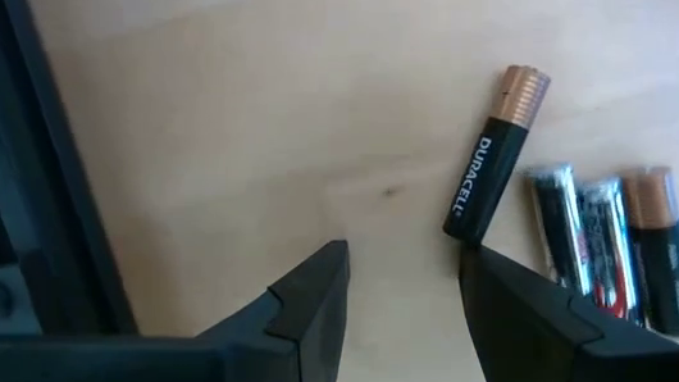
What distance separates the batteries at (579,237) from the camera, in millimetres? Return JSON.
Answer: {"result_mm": 96}
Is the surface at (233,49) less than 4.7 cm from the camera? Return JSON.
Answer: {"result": false}
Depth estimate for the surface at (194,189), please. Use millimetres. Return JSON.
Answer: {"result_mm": 112}
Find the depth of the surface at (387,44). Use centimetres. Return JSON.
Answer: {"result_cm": 10.1}
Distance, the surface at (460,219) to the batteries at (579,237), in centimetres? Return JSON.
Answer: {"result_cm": 2.8}
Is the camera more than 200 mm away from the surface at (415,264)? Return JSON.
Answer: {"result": false}
